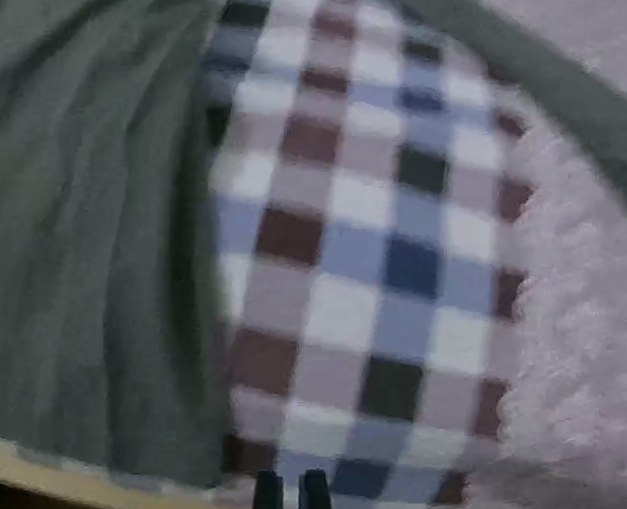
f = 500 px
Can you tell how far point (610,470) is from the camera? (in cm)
Maybe 20.1 cm.
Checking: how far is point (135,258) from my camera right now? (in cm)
Approximately 18.5 cm.
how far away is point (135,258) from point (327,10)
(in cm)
Approximately 18.7 cm.
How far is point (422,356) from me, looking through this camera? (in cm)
Looks like 19.2 cm.
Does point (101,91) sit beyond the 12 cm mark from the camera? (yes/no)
yes
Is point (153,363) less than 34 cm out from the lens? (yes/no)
yes
